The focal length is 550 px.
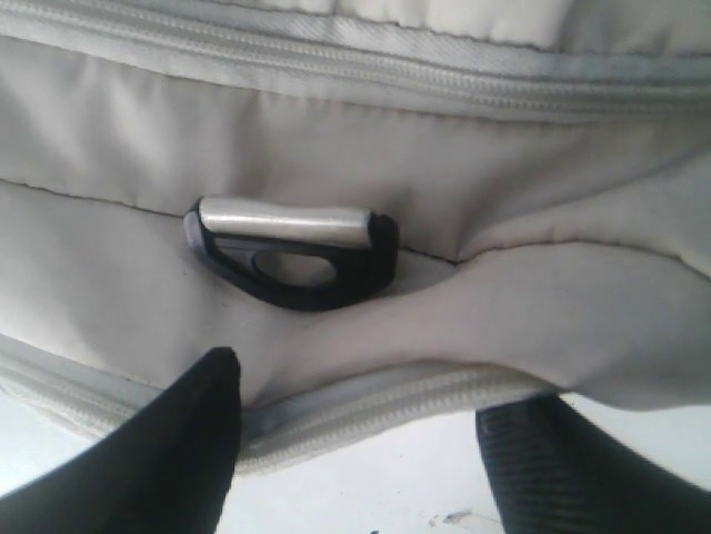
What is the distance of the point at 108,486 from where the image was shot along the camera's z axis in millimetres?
69

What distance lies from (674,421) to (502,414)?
0.529 ft

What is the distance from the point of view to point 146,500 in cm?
7.0

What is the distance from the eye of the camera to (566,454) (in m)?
0.08

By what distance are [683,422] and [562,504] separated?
18.1cm

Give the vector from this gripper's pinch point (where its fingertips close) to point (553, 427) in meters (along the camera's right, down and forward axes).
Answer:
(0.029, -0.003, -0.034)

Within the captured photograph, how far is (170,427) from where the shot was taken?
0.08m

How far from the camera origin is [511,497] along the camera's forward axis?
3.91 inches

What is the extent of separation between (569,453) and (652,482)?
1.1cm

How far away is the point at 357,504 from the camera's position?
0.28 metres

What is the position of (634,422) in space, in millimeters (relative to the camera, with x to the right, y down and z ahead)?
(115, 73, 225)

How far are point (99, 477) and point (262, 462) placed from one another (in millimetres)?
43

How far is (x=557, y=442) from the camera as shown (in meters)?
0.08

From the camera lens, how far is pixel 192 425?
8.9 cm

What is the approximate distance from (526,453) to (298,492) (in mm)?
221

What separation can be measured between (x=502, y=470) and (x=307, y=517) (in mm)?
215

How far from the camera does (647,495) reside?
0.07 meters

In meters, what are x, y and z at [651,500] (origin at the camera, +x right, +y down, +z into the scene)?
(0.036, 0.031, 0.067)

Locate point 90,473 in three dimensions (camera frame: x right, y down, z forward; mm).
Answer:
(-34, 30, 72)
